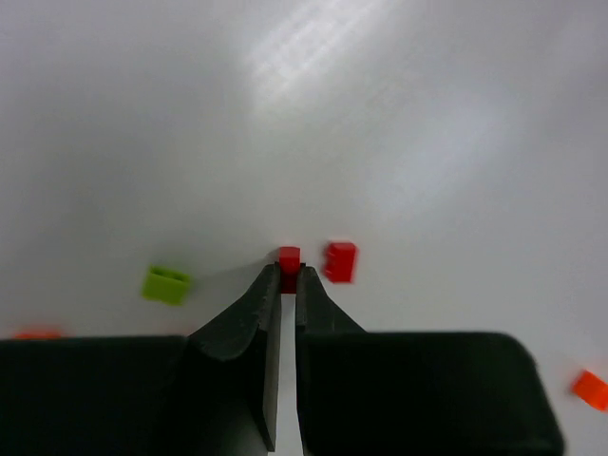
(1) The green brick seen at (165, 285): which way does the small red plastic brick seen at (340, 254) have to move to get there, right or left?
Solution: left
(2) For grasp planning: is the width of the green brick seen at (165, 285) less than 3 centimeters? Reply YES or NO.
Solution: YES
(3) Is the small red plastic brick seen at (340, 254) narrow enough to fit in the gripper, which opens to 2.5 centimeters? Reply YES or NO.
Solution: YES
